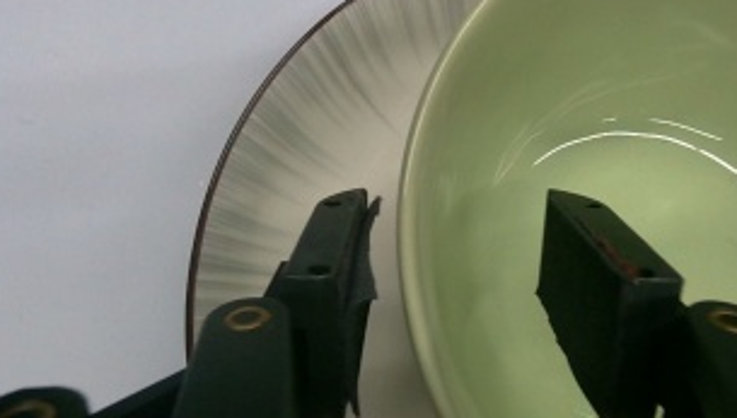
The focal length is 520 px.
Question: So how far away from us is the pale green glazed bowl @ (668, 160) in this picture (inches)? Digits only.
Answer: 5.1

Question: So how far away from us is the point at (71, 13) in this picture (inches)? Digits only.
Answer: 6.0

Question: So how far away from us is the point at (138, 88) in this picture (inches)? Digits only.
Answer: 5.8

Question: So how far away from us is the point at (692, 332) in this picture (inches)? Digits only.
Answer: 2.4

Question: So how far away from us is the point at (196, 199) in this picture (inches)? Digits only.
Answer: 5.6

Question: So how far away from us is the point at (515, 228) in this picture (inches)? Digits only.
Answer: 5.1

